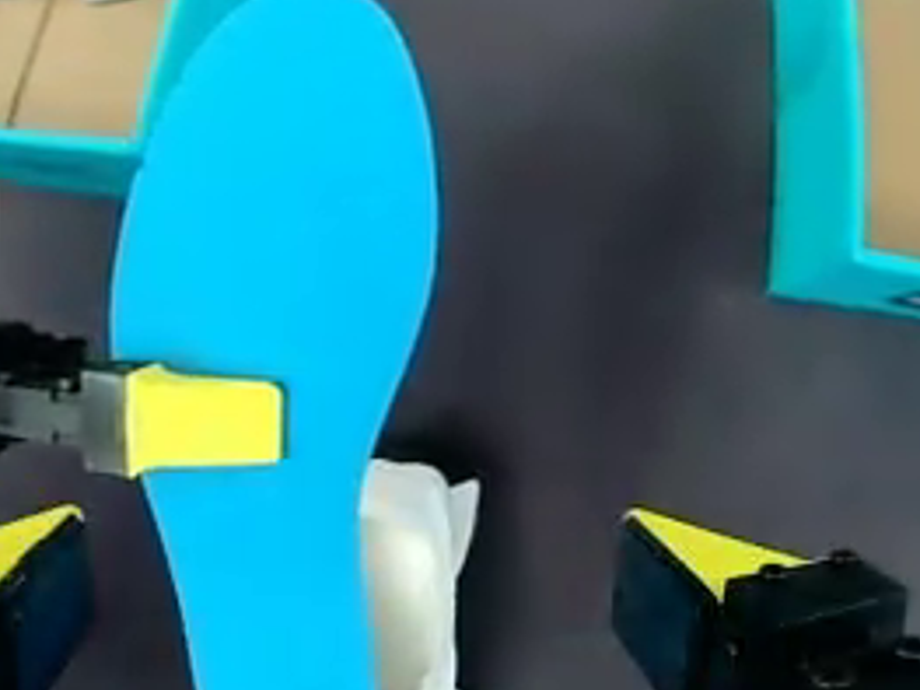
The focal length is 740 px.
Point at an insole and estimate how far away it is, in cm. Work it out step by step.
Location: (278, 243)
Edge pixels: (114, 352), (395, 390)
Size in the image = sqrt((395 - 114)**2 + (390 - 352)**2) = 284 px
True size ~ 7.9 cm
Depth = focal length * true size / size in the image = 740 * 7.9 / 284 = 20.6 cm
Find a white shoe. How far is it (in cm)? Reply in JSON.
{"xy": [418, 523], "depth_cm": 39.0}
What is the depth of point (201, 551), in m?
0.20
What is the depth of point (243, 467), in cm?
19.7
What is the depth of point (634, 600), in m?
0.10
